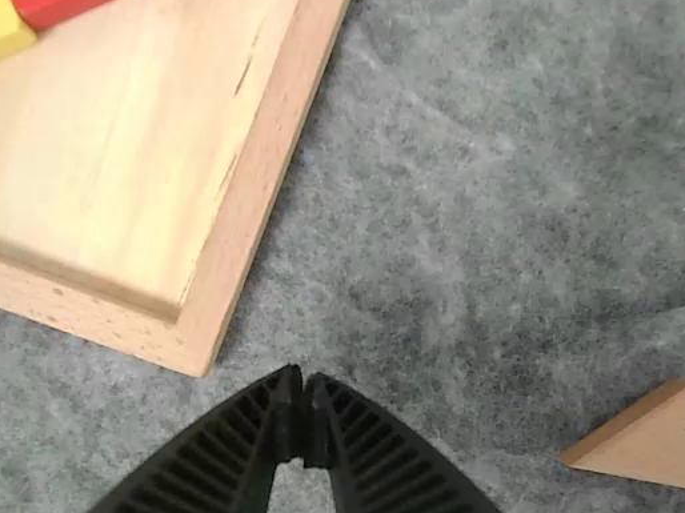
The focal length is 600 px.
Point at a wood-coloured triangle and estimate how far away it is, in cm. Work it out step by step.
Location: (663, 444)
Edges: (657, 482), (676, 380)
Size in the image = √((676 - 657)² + (482 - 380)²) = 104 px
True size ≈ 2.4 cm
Distance from the camera = focal length × true size / size in the image = 600 × 2.4 / 104 = 13.8 cm
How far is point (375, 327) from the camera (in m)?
0.144
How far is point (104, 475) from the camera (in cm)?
14.2
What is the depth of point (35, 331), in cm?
14.0
